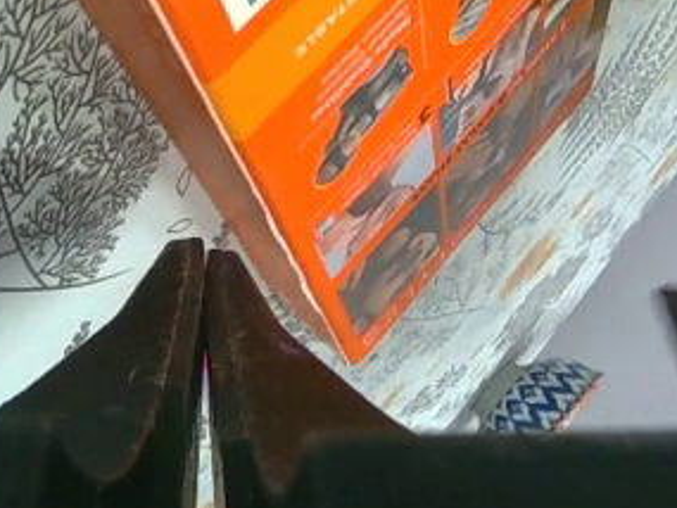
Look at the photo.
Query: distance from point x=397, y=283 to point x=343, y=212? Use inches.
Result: 2.4 in.
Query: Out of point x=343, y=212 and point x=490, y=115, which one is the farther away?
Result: Point x=490, y=115.
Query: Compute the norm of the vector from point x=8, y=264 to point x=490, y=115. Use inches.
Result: 4.0 in.
